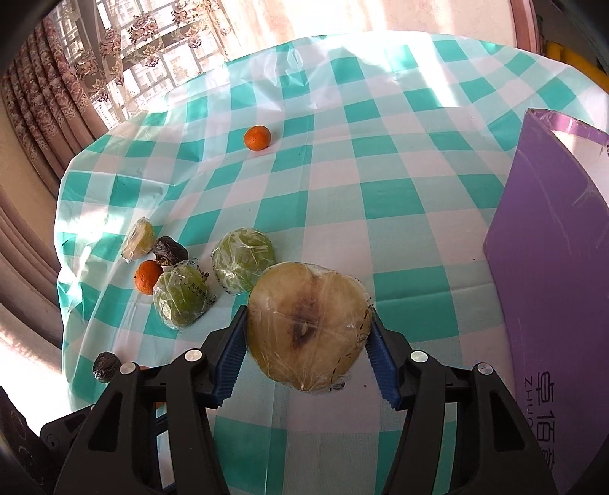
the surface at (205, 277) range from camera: 8.2 in
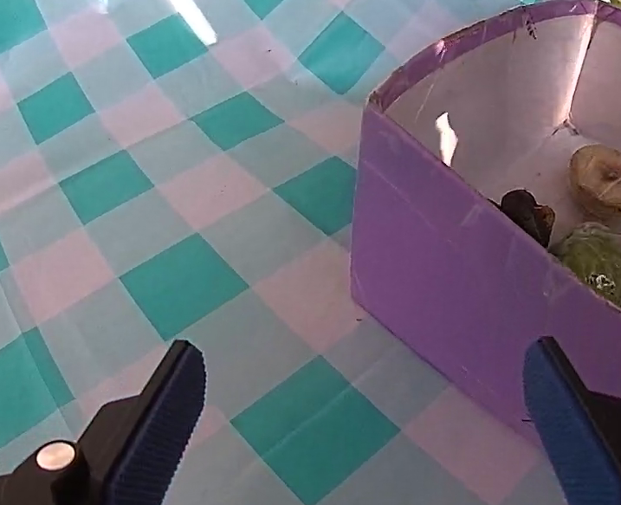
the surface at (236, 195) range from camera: 13.3 in
